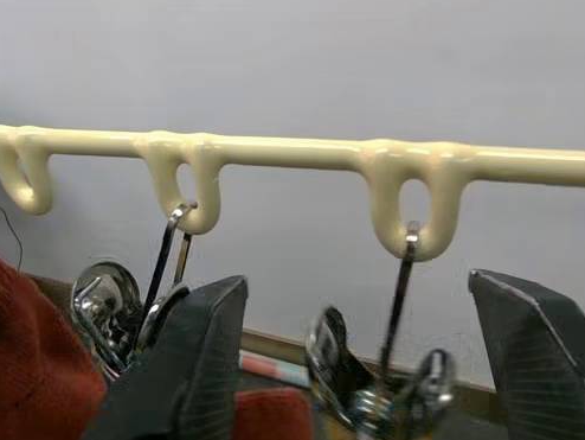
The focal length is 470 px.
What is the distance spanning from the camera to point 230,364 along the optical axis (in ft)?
0.28

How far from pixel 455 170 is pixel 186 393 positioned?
0.250ft

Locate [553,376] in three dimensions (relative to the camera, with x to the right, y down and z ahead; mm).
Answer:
(40, 24, 67)

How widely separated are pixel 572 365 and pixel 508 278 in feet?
0.12

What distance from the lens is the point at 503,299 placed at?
90 millimetres

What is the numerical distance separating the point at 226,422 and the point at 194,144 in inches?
2.96

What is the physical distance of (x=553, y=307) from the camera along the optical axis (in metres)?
0.07

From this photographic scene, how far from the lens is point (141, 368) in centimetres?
6.9

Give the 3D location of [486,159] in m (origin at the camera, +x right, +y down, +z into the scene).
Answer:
(0.044, -0.014, 0.103)

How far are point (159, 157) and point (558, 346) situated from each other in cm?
10.9

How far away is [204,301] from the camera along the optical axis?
84mm

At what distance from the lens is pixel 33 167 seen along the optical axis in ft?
0.47

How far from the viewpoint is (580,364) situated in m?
0.06

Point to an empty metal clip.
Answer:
[380,393]

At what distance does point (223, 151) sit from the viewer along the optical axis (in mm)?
127
